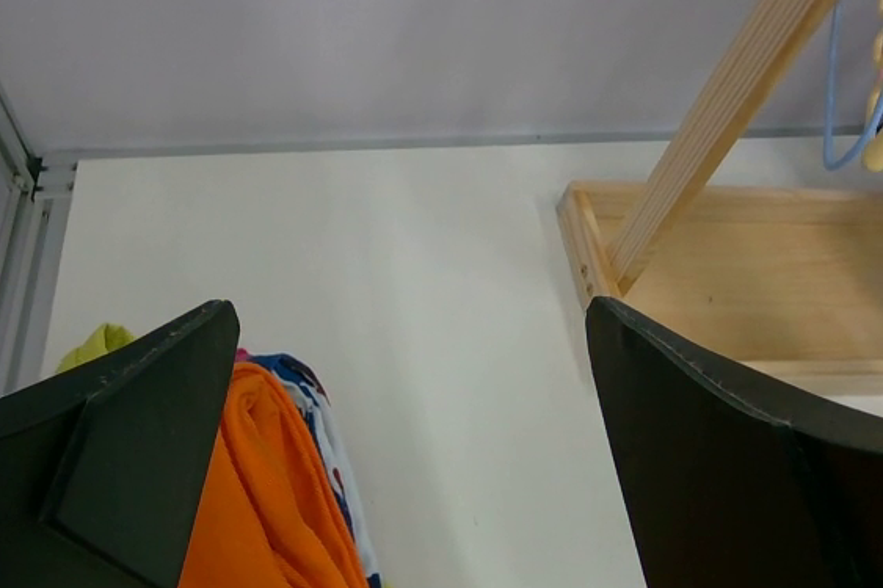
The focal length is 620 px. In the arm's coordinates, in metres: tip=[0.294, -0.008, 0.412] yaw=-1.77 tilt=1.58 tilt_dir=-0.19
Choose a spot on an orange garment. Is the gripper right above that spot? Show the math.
Orange garment: pixel (273, 548)
Where the gripper would land: (359, 555)
Gap right in the picture ≈ -0.038 m
Gap up in the picture ≈ -0.021 m
Picture right, in the arm's axes = (cos(yaw), sin(yaw)) = (cos(-1.77), sin(-1.77)) = (-0.198, -0.980)
Picture up, in the arm's axes = (-sin(yaw), cos(yaw)) = (0.980, -0.198)
Move = gap right × picture right + gap up × picture up = -0.038 × (-0.198, -0.980) + (-0.021) × (0.980, -0.198) = (-0.013, 0.041) m
New position = tip + move = (0.294, -0.008) + (-0.013, 0.041) = (0.281, 0.033) m
Distance to move = √((-0.013)² + 0.041²) = 0.043 m
Lined up (within 0.02 m)? 0.043 ≥ 0.02, so no
